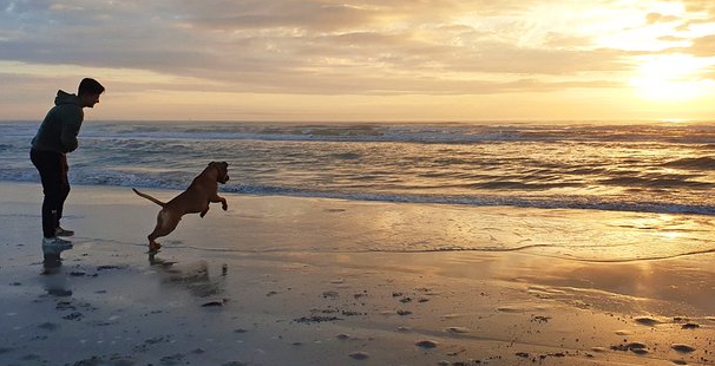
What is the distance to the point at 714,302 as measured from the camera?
466cm

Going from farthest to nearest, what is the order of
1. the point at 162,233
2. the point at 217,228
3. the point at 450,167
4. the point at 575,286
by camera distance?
1. the point at 450,167
2. the point at 217,228
3. the point at 162,233
4. the point at 575,286

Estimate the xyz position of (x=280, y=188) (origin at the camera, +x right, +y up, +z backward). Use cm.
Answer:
(-150, -10, -1221)

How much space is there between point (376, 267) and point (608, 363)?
8.34ft

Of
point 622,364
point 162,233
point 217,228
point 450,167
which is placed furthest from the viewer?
point 450,167

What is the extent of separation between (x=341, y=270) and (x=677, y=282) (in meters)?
2.75

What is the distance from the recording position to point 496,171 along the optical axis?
15.2 m

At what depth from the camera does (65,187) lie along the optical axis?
6632 mm

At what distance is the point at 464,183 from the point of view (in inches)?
521

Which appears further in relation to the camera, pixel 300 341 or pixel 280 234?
pixel 280 234

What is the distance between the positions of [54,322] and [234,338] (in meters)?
1.22

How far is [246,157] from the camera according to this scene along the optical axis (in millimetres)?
20670

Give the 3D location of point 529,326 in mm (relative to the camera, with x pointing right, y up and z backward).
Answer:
(1081, -904, -4036)

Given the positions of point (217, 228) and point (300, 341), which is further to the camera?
point (217, 228)

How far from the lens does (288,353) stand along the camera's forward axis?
3491mm

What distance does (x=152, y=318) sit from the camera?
412 centimetres

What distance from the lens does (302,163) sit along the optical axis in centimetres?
1789

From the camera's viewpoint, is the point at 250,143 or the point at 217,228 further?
the point at 250,143

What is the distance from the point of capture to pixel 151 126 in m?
54.8

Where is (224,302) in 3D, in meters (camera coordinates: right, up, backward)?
(-0.95, -0.86, -4.50)

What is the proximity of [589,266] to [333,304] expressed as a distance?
103 inches

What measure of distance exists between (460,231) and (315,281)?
9.36 feet

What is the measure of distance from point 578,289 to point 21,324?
156 inches
